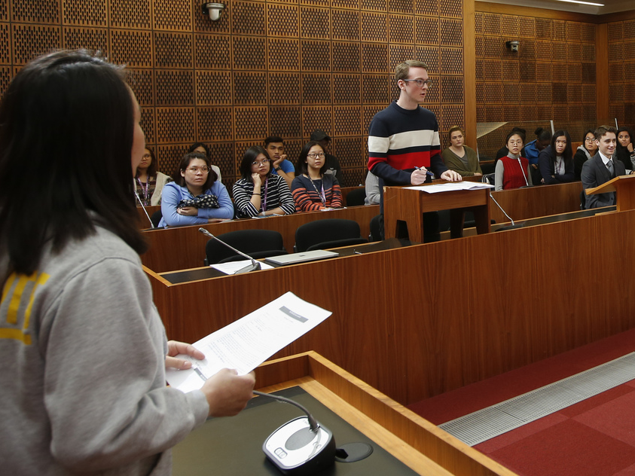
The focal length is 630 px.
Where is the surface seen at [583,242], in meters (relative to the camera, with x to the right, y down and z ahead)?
(1.68, 0.03, 4.00)

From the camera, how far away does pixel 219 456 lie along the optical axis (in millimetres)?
1331

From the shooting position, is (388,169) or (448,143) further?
(448,143)

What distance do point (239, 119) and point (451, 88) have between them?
3304 millimetres

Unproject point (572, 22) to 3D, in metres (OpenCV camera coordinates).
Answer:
(5.02, -4.25, 12.47)

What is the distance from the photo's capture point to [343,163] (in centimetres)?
831

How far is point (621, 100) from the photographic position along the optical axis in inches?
506

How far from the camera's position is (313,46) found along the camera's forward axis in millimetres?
7946

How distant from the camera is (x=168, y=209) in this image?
498cm

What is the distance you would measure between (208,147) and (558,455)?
5540 mm

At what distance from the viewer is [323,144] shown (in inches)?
269

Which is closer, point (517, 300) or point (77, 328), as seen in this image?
point (77, 328)

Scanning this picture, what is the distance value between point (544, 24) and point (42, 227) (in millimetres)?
12872

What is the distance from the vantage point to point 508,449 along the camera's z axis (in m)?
2.70

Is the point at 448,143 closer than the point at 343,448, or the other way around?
the point at 343,448

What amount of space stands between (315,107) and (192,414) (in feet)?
24.2

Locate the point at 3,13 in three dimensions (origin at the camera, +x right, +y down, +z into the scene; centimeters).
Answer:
(-306, -219, 607)

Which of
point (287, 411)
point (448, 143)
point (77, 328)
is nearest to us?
point (77, 328)

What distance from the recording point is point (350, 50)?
8212mm

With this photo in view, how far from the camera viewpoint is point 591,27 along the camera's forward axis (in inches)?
505

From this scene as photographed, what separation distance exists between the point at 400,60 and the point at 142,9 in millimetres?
3530

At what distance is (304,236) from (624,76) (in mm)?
10934

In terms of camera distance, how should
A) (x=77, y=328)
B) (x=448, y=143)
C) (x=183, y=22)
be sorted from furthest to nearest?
1. (x=448, y=143)
2. (x=183, y=22)
3. (x=77, y=328)
